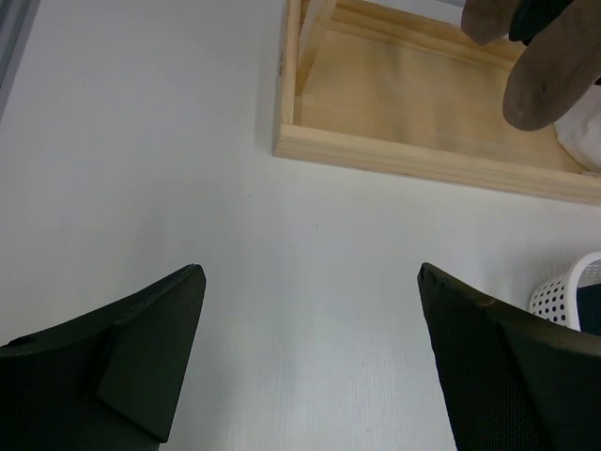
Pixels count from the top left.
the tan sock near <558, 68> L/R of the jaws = right
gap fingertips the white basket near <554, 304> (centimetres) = 38.8
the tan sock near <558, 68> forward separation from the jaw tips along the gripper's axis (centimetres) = 23.9
